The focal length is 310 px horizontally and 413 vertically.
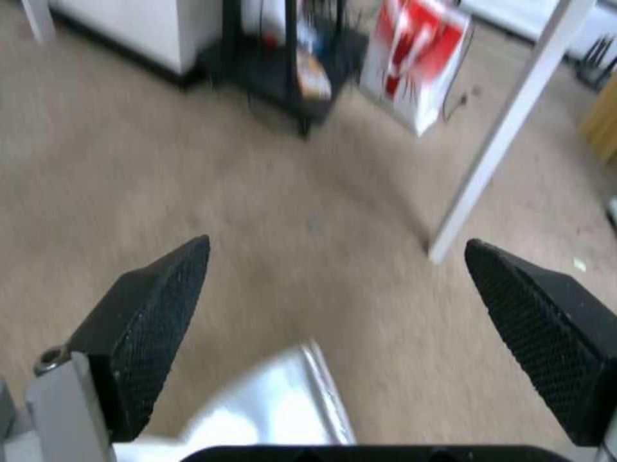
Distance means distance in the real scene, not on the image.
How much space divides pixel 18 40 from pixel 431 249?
3.964 ft

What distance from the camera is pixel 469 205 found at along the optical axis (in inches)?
25.90

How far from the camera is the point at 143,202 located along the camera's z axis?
0.664 meters

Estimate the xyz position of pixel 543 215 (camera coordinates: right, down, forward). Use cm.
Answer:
(76.5, -4.3, 100.1)

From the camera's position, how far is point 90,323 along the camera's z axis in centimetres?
7.0

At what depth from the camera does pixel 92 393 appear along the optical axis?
0.200 feet

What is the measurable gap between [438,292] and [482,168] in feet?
0.728

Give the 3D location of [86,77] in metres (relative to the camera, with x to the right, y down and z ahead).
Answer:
(-0.610, -0.323, 0.852)

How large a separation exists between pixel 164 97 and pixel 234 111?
7.76 inches

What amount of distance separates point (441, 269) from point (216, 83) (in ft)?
2.526

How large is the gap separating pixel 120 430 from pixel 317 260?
61.6cm

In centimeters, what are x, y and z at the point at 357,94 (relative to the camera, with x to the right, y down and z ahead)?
(18.3, -38.4, 114.6)

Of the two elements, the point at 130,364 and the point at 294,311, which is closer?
the point at 130,364

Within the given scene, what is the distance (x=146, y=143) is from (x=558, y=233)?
1.209m

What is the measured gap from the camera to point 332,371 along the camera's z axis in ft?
1.779

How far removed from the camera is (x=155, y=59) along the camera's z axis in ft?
2.944

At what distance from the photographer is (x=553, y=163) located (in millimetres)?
1231

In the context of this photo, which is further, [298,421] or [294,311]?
[294,311]

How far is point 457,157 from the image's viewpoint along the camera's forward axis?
1.071 meters

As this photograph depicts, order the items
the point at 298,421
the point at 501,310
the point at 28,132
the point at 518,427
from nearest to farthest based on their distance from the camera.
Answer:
the point at 501,310 < the point at 298,421 < the point at 518,427 < the point at 28,132

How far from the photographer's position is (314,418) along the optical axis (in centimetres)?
23.6

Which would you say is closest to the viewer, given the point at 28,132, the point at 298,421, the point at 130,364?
the point at 130,364

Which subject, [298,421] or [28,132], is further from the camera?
[28,132]
